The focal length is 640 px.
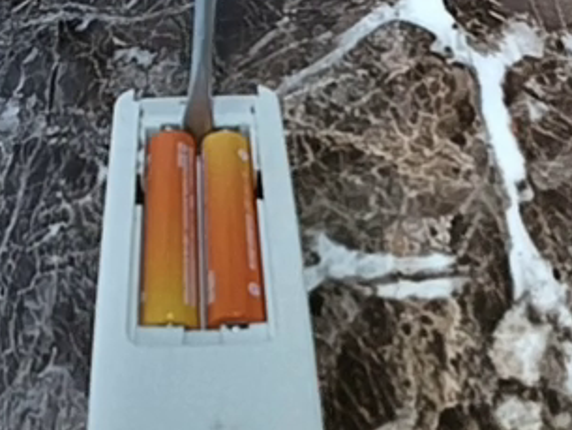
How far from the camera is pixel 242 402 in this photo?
9.2 cm

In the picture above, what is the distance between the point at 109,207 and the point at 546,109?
0.09 m

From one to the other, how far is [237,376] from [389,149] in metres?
0.07

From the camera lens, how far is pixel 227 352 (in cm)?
9.7

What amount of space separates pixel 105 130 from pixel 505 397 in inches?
4.87

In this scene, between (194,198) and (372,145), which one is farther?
(372,145)

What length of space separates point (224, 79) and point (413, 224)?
0.213 ft

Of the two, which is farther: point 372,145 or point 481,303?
point 372,145

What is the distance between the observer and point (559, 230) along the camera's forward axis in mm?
118

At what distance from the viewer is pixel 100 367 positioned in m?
0.09

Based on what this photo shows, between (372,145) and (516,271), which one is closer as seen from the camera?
(516,271)

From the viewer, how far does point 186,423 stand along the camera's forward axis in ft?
0.29

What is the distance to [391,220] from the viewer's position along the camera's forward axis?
13.3 centimetres

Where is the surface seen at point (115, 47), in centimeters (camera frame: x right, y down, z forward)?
(-5.1, -5.1, 18.5)

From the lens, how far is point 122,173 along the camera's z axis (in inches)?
4.62

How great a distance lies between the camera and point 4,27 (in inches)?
8.46

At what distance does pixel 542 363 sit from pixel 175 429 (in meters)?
0.07

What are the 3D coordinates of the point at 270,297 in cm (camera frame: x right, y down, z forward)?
(-0.2, 1.3, 10.4)

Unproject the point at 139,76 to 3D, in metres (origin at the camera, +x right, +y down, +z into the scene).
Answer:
(-0.041, -0.039, 0.176)

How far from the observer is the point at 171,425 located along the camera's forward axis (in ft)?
0.29

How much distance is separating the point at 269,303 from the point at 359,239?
3.6 centimetres
